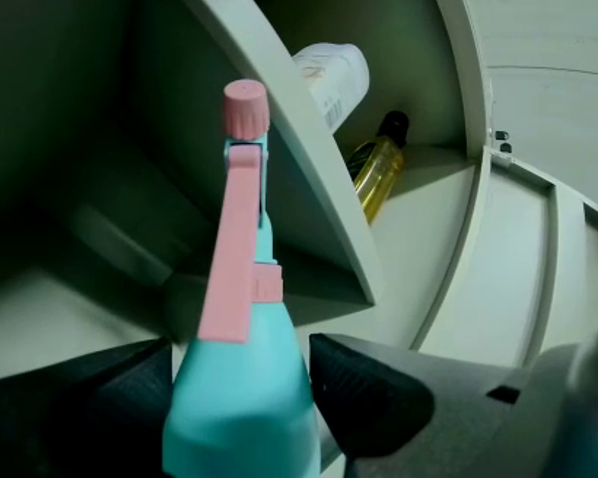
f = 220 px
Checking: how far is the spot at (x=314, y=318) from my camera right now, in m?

Approximately 0.226 meters

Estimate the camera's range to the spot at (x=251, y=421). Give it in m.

Approximately 0.064 meters

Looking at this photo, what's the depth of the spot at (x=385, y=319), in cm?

Approximately 19.7 centimeters

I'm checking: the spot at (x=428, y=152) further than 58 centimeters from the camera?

No

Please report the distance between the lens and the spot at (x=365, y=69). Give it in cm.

Approximately 13.3 centimeters

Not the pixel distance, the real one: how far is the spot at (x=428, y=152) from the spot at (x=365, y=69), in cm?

Approximately 20.9 centimeters

